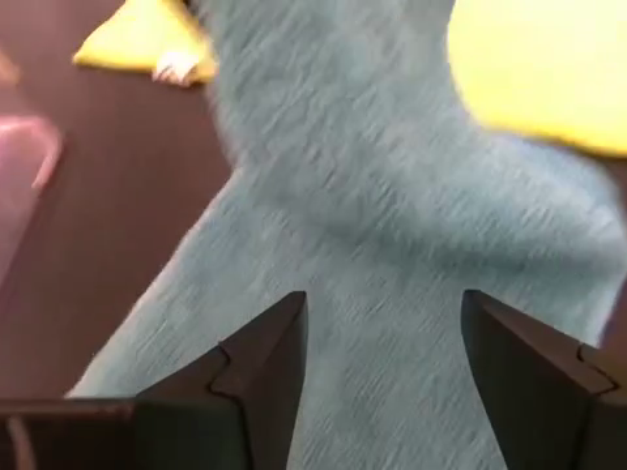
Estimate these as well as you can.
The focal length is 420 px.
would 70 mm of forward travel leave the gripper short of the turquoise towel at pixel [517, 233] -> No
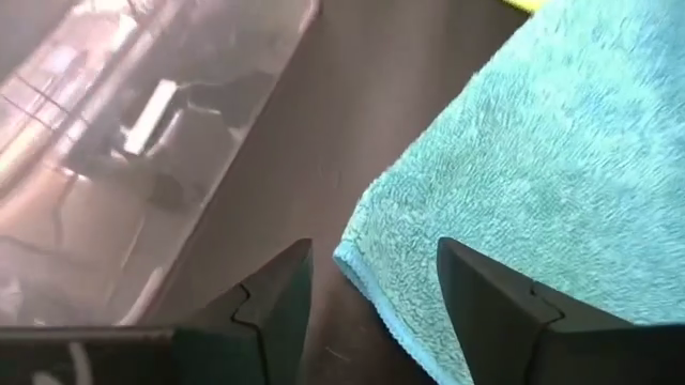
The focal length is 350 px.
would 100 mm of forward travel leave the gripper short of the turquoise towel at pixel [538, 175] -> No
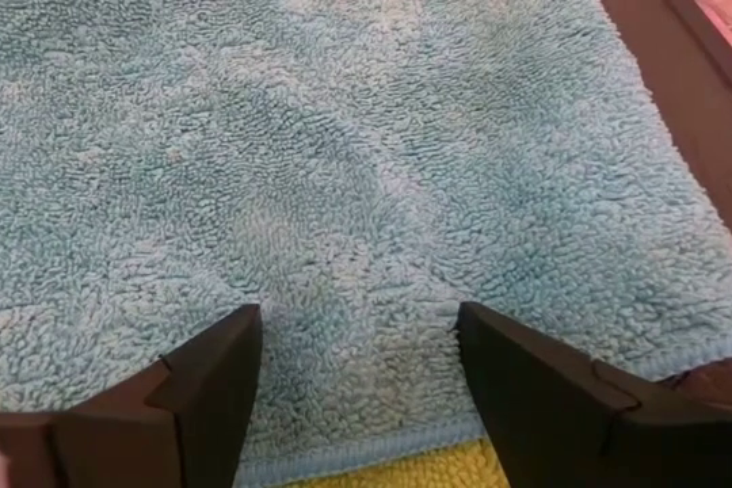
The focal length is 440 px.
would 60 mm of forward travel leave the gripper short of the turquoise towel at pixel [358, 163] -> No
